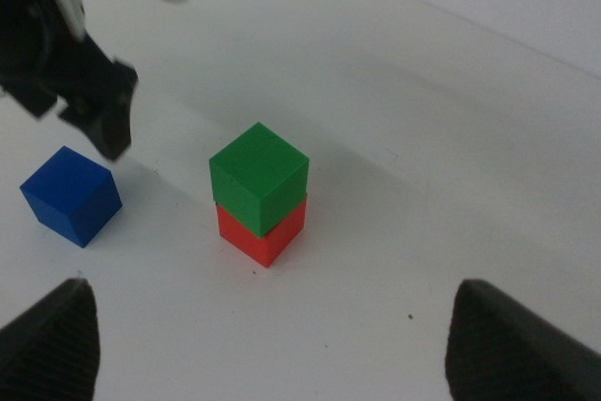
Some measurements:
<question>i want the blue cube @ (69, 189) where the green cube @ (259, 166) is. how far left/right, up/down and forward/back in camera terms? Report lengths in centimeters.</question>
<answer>14.3 to the right, 1.7 up, 5.4 back</answer>
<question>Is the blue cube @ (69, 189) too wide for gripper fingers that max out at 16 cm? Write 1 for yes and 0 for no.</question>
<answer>0</answer>
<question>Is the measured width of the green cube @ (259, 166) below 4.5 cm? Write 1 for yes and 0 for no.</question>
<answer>0</answer>
